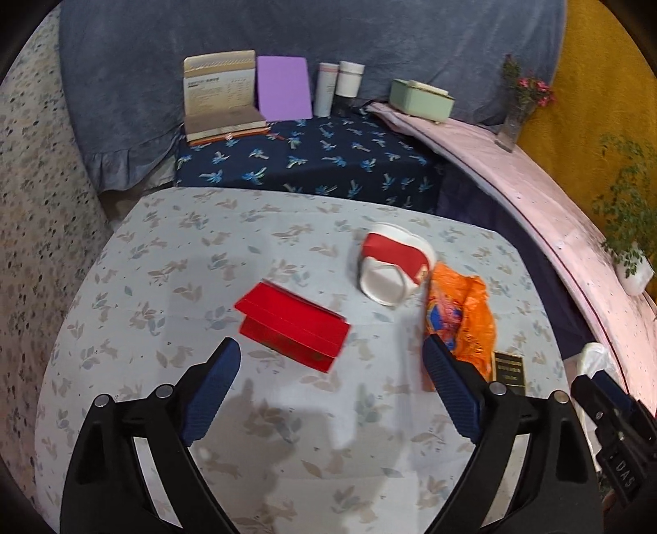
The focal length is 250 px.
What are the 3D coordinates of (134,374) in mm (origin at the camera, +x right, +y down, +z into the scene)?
(-181, 100, 167)

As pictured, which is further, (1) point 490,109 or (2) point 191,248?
(1) point 490,109

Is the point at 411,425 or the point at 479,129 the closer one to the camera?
the point at 411,425

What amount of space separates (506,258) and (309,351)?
0.36 metres

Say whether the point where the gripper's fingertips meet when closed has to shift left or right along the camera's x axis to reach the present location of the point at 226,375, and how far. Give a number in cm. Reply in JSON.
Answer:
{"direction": "left", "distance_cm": 4.3}

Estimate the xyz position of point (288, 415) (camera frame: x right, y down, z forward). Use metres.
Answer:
(-0.033, 0.119, 0.176)

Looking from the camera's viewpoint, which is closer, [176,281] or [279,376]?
[279,376]

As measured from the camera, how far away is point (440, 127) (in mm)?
696

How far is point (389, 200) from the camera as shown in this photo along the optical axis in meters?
0.68

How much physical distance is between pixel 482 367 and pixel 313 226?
25.6cm

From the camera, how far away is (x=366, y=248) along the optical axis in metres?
0.27

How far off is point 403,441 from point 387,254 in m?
0.19

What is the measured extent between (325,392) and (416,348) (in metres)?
0.10

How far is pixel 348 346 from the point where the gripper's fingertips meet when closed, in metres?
0.10

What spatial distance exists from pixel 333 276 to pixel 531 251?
564 mm

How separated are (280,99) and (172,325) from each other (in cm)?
68.9

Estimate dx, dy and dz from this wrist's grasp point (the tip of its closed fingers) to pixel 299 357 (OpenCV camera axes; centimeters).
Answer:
(-2.6, 4.5, 7.9)

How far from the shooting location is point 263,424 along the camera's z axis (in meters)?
0.17

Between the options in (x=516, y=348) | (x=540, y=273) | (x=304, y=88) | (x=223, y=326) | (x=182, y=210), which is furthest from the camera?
(x=304, y=88)

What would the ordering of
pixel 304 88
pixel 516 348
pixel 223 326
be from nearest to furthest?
1. pixel 223 326
2. pixel 516 348
3. pixel 304 88

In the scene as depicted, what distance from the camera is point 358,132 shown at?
0.68 metres

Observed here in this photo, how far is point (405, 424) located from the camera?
0.18 metres

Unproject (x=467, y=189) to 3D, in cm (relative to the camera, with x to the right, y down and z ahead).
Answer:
(41.7, -23.1, 65.4)

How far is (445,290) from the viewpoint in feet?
0.89

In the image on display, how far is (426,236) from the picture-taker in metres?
0.34

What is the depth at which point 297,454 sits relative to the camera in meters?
0.16

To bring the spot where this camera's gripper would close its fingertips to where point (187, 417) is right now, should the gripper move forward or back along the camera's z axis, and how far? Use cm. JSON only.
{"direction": "back", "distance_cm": 7.2}
